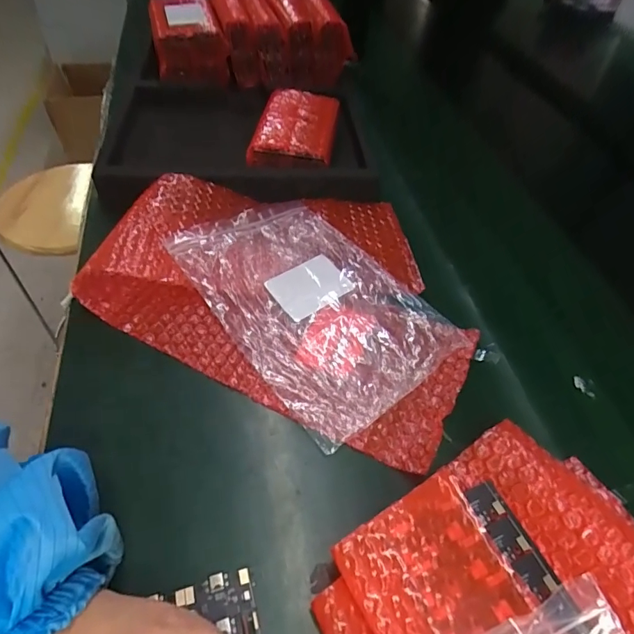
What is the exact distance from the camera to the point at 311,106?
53.6 cm

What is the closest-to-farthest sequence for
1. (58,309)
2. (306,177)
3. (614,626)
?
(614,626) → (306,177) → (58,309)

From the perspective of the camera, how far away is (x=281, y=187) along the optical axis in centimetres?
47.1

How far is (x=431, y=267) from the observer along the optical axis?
1.514ft

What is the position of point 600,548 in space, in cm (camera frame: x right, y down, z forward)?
(16.2, 13.2, 25.1)

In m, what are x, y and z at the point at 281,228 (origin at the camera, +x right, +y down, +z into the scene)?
(-0.036, -0.089, 0.444)

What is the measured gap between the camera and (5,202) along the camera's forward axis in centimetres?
91.8

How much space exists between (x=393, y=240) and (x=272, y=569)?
31.9cm

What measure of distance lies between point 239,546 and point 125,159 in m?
0.372

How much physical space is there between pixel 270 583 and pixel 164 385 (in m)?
0.157

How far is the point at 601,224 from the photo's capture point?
36.31 inches

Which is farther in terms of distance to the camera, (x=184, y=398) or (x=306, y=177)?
(x=306, y=177)

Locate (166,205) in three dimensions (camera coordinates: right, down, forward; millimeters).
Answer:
(-143, -106, 419)

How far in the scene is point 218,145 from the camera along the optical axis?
0.704 metres

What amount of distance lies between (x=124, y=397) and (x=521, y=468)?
28.5cm

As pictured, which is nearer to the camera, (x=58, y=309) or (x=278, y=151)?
(x=278, y=151)

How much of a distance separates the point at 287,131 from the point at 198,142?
26.2 cm

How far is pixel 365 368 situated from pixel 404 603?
16.1 cm

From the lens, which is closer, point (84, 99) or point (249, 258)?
point (249, 258)

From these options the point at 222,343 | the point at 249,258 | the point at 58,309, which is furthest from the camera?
the point at 58,309

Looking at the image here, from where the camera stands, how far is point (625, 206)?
2.975 ft

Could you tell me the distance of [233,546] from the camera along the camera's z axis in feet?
0.872

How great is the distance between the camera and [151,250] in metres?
0.387
